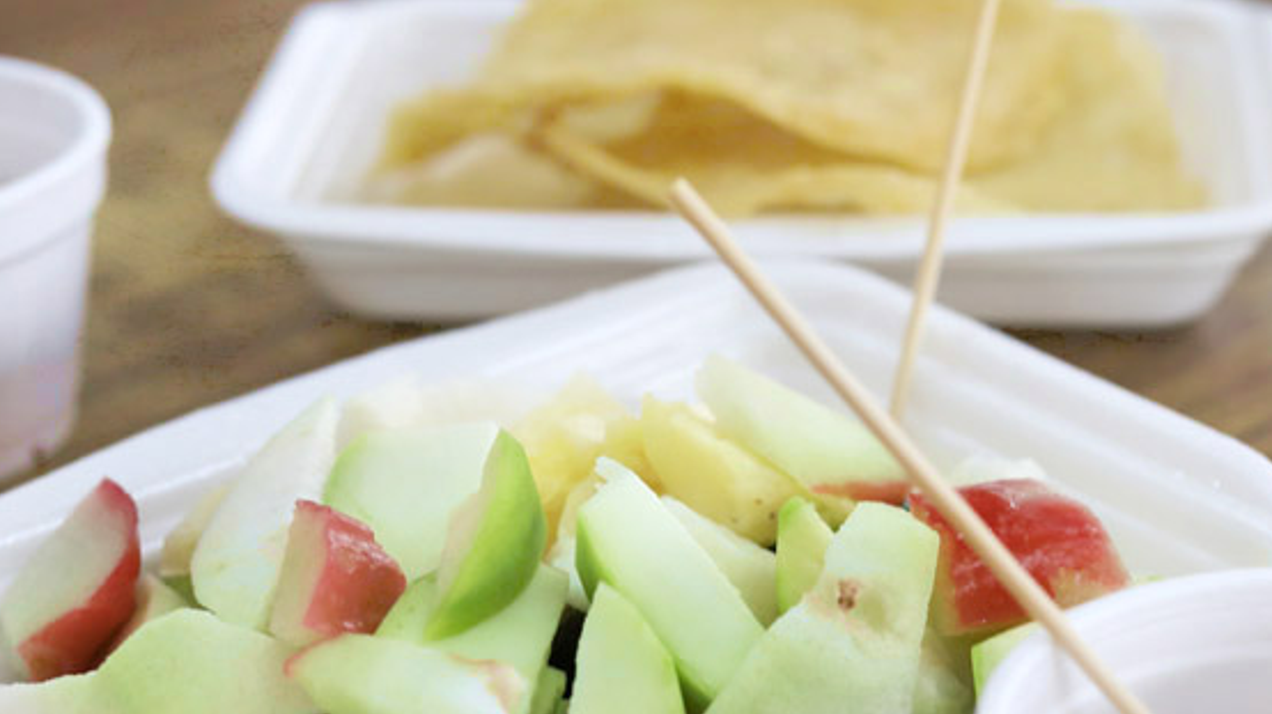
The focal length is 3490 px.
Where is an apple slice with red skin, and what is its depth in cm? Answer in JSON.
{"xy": [1036, 549], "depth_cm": 44.0}
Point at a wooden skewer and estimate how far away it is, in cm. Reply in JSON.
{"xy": [981, 538], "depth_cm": 38.4}
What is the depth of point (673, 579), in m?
0.43
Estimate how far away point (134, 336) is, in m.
0.60
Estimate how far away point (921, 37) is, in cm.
65.0
